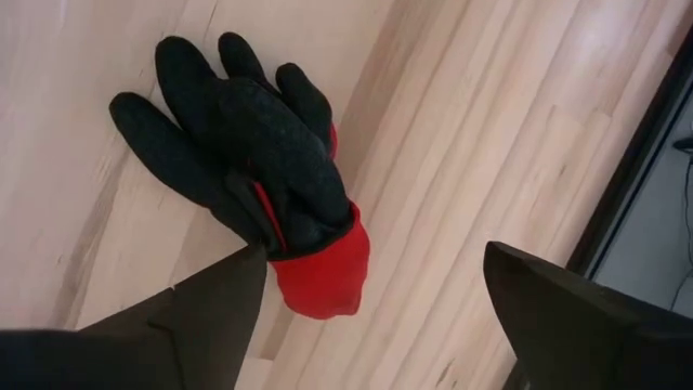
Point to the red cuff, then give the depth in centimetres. (322, 280), 20.0 centimetres
